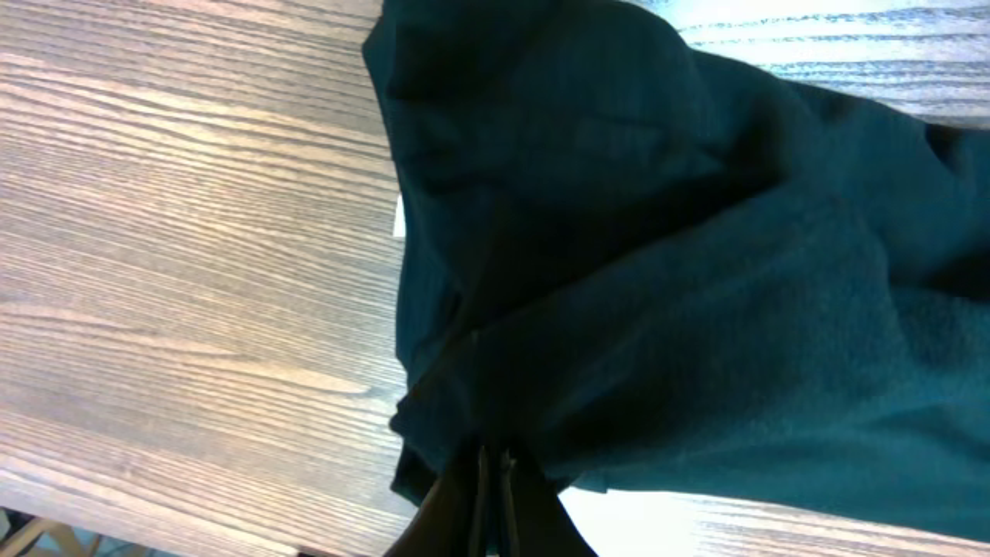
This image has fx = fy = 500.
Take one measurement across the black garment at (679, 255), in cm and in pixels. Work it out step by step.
True span ≈ 22.3 cm
Edges: (663, 490), (694, 51)
Span in pixels = √((694 − 663)² + (490 − 51)²) = 440 px
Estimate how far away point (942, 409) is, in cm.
24.0
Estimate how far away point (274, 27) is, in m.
0.231
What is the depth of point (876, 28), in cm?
19.2
